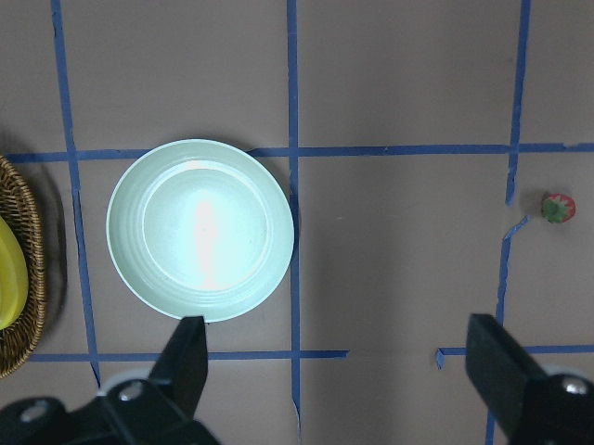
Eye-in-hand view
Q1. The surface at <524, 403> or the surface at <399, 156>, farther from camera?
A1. surface at <399, 156>

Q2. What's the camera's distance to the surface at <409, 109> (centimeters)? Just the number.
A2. 46.0

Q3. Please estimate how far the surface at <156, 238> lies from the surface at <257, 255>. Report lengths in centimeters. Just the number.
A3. 11.2

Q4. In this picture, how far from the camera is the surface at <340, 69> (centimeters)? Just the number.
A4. 45.1

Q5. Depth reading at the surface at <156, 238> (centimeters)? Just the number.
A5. 47.6

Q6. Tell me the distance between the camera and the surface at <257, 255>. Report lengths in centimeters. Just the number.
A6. 48.1

